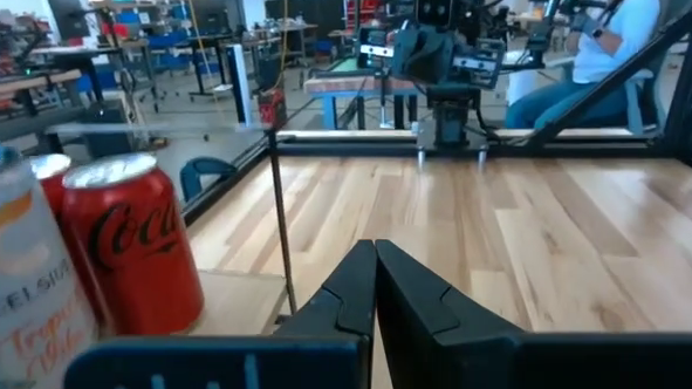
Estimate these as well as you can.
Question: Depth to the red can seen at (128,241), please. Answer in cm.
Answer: 22.6 centimetres.

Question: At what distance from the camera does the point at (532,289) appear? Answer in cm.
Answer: 36.2 centimetres.

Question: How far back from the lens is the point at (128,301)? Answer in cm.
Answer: 24.2 centimetres.

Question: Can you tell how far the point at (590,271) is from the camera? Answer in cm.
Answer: 38.2 centimetres.

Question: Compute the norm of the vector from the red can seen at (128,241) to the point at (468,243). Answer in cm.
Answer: 35.1 centimetres.

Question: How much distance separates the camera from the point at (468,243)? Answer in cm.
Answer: 44.3 centimetres.

